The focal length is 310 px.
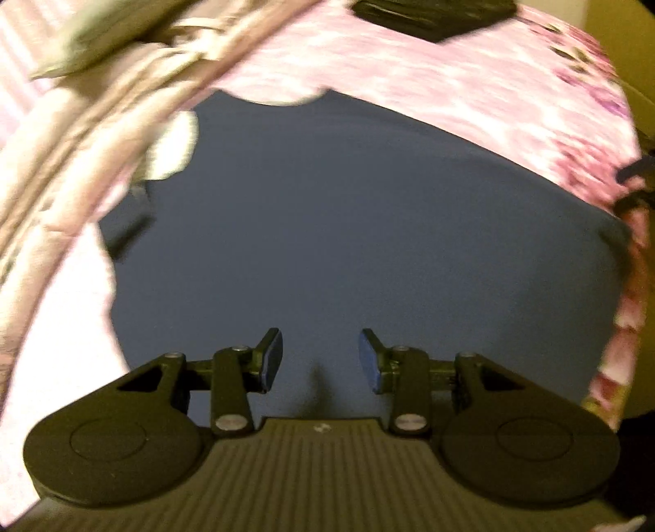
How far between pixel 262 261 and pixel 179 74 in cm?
42.8

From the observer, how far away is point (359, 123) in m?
0.324

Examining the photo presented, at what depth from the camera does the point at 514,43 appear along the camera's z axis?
0.368m

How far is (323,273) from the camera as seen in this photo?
0.256 metres

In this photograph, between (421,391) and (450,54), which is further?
(450,54)

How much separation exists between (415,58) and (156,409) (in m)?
0.518

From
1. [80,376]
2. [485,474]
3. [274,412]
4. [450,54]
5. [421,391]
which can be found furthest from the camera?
[450,54]

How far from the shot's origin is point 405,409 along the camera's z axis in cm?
6.7

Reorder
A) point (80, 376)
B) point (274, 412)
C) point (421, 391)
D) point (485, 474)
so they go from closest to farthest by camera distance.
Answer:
1. point (485, 474)
2. point (421, 391)
3. point (274, 412)
4. point (80, 376)

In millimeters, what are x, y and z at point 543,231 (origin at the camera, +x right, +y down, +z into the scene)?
(202, -36, 227)

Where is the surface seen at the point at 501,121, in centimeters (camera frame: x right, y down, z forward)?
(21.6, -18.2, 29.3)

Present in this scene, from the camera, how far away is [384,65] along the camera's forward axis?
15.00 inches

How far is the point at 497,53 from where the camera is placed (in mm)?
357

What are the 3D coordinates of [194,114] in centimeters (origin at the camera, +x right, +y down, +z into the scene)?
(-21.6, -26.1, 42.9)

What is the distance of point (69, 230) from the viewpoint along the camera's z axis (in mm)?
366

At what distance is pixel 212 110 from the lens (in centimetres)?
42.1

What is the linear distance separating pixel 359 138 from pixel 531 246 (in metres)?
0.210

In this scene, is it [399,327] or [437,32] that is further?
[437,32]

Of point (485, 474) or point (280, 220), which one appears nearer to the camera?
point (485, 474)

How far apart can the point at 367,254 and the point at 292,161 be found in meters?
0.144

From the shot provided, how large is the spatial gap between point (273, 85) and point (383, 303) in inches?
15.29

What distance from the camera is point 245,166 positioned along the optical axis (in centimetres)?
33.8

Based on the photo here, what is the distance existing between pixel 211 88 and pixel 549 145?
1.780 feet
